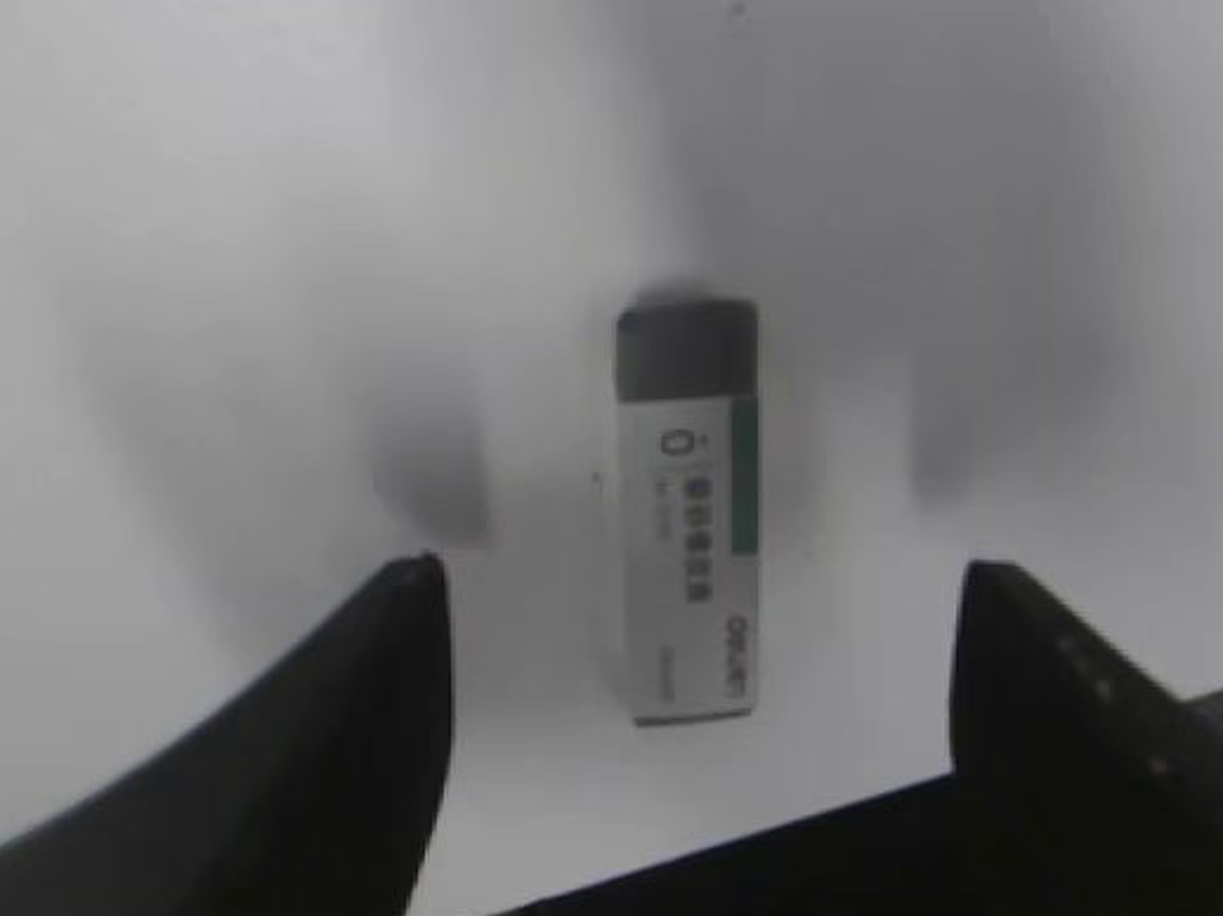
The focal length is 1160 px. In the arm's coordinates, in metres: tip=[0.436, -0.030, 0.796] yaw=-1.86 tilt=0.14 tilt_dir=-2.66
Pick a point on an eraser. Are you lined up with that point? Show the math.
Eraser: at (688, 506)
Going straight down, the gripper lands at: (685, 575)
Gap right in the image ≈ 0.000 m
Gap up in the image ≈ 0.009 m
Image right, in the arm's axes = (cos(yaw), sin(yaw)) = (cos(-1.86), sin(-1.86)) = (-0.285, -0.958)
Image up, in the arm's axes = (-sin(yaw), cos(yaw)) = (0.958, -0.285)
Move = gap right × image right + gap up × image up = 0.000 × (-0.285, -0.958) + 0.009 × (0.958, -0.285) = (0.009, -0.003) m
New position = tip + move = (0.436, -0.030) + (0.009, -0.003) = (0.445, -0.033) m
Length of the move = √(0.009² + (-0.003)²) = 0.009 m
Lined up (within 0.02 m)? 0.009 < 0.02, so yes
